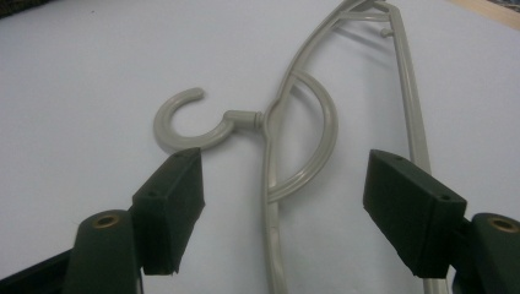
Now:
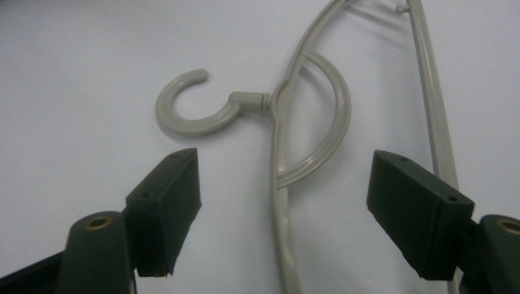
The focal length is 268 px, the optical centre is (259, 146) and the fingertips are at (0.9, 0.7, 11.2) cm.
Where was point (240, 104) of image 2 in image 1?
[235, 122]
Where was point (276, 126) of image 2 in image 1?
[268, 143]
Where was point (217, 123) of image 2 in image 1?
[213, 139]
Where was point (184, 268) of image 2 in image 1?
[181, 279]
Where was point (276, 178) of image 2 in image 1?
[267, 193]
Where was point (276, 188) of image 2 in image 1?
[267, 202]
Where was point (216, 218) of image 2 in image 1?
[211, 231]
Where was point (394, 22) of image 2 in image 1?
[380, 44]
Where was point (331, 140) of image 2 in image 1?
[321, 154]
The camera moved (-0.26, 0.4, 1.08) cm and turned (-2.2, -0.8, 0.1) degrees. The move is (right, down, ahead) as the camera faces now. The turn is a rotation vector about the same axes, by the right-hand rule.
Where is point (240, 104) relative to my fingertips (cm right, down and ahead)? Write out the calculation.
Same point in image 1: (235, 122)
Lens distortion: small
Without the rotation = (235, 122) rotated by (2.2, 0.8, -0.1) degrees = (239, 112)
Disparity in y = 112 - 104 = 8 px, too small to triangulate
Depth: about 18.3 cm
Right of the camera = (x - centre x) * depth / focal length = (240 - 259) * 18.3 / 268 = -1.3 cm
Down from the camera = (y - centre y) * depth / focal length = (104 - 146) * 18.3 / 268 = -2.9 cm
Offset = (right, down, depth) - fingertips = (-1.3, -2.9, 18.3) - (0.9, 0.7, 11.2) = (-2.2, -3.6, 7.1) cm
If I closed now, would that point be between the fingertips? no
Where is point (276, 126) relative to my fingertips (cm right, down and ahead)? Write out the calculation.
Same point in image 1: (268, 143)
Lens distortion: small
Without the rotation = (268, 143) rotated by (2.2, 0.8, -0.1) degrees = (272, 133)
Disparity in y = 133 - 126 = 7 px, too small to triangulate
Depth: about 17.1 cm
Right of the camera = (x - centre x) * depth / focal length = (276 - 259) * 17.1 / 268 = 1.1 cm
Down from the camera = (y - centre y) * depth / focal length = (126 - 146) * 17.1 / 268 = -1.3 cm
Offset = (right, down, depth) - fingertips = (1.1, -1.3, 17.1) - (0.9, 0.7, 11.2) = (0.2, -2.0, 5.9) cm
If I closed now, would that point be between the fingertips? no
